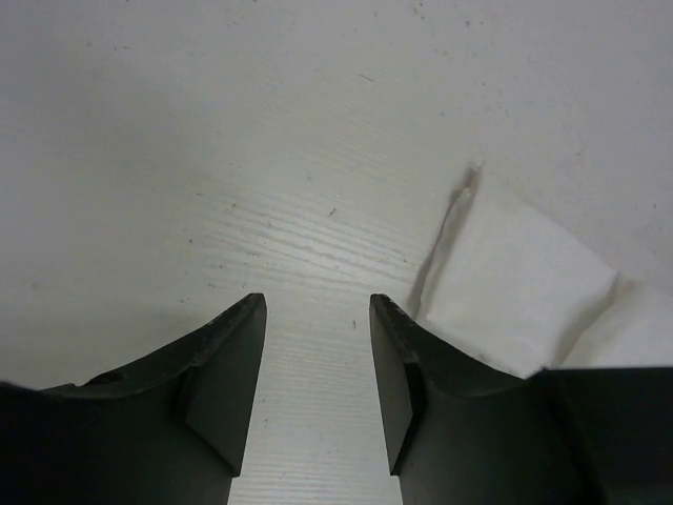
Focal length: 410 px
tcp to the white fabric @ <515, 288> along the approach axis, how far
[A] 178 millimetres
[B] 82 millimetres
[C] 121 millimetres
B
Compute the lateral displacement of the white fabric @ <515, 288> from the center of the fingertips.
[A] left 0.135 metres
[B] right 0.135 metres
B
